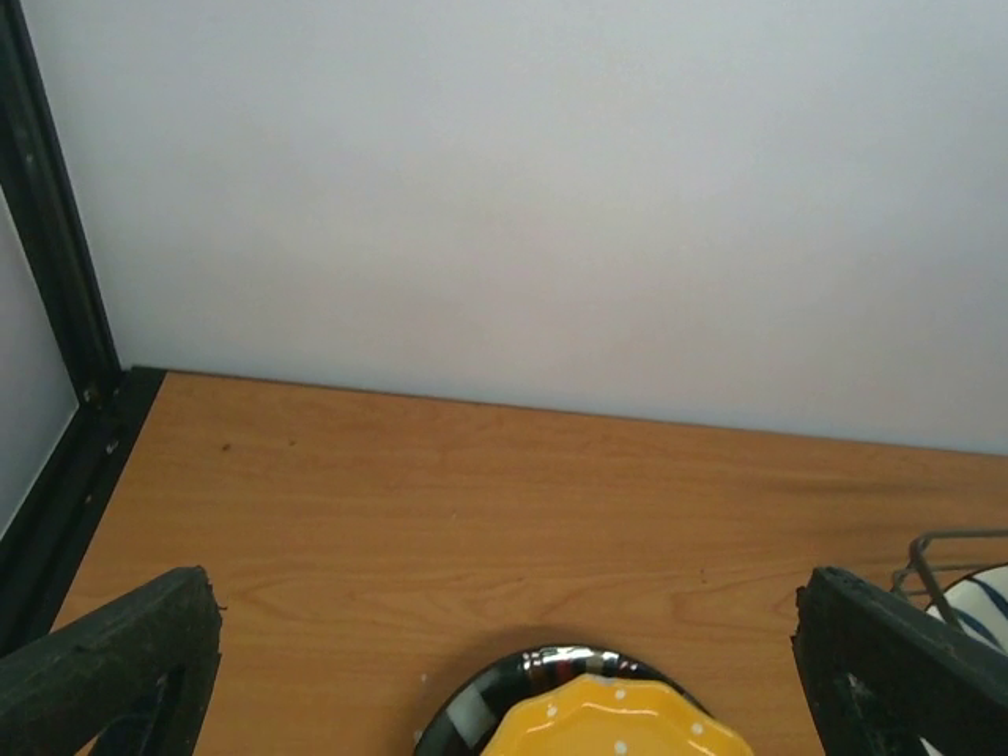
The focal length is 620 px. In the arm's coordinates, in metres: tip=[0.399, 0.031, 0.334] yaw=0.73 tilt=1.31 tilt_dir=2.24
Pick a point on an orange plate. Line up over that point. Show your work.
Orange plate: pixel (592, 715)
Where the gripper would land: below the picture
Offset right in the picture ≈ 0.120 m
Offset up in the picture ≈ 0.102 m
Picture right, in the arm's axes = (cos(yaw), sin(yaw)) = (cos(0.73), sin(0.73)) = (0.745, 0.667)
Picture up, in the arm's axes = (-sin(yaw), cos(yaw)) = (-0.667, 0.745)
Move = offset right · picture right + offset up · picture up = 0.120 · (0.745, 0.667) + 0.102 · (-0.667, 0.745) = (0.021, 0.156) m
New position = tip + move = (0.399, 0.031) + (0.021, 0.156) = (0.420, 0.187) m
Distance to move = √(0.021² + 0.156²) = 0.157 m
Already lined up (within 0.02 m)? 0.157 ≥ 0.02, so no
